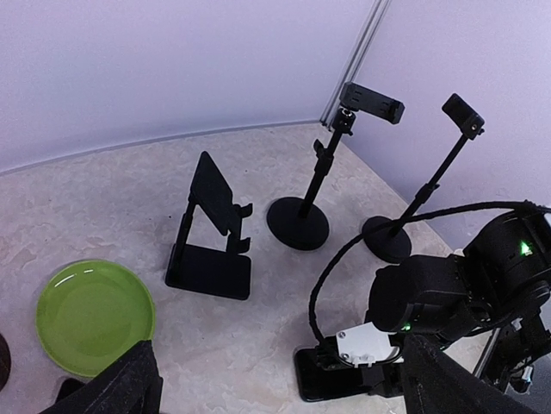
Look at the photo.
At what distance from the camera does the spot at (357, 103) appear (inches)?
13.0 inches
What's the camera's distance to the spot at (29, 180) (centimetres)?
39.7 centimetres
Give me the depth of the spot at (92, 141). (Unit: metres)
0.511 metres
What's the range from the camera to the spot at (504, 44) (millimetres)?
478 millimetres
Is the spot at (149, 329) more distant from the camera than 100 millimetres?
Yes
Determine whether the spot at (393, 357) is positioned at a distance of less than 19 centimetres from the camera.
No
